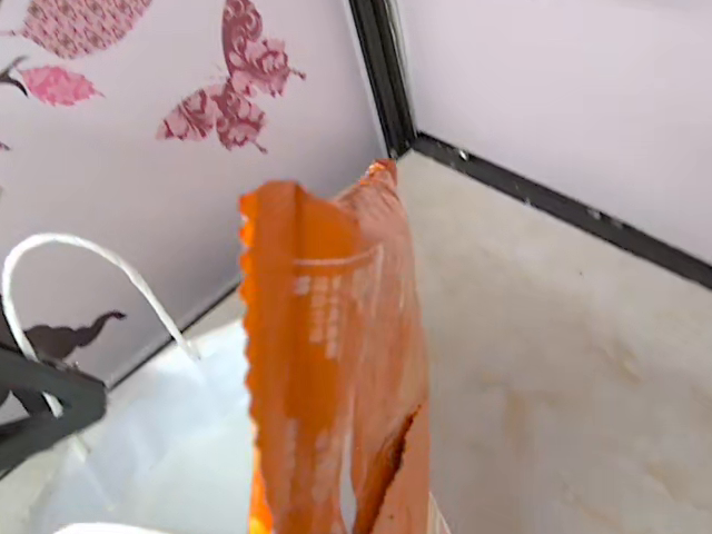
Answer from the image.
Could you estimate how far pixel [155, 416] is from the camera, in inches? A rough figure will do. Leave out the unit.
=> 16
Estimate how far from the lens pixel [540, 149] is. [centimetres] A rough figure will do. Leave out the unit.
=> 82
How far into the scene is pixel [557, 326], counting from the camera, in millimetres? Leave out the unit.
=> 703
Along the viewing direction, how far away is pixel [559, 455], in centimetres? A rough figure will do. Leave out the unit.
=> 62
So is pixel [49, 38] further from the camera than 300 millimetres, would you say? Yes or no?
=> Yes.
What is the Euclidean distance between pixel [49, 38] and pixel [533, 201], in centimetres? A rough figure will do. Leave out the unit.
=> 52
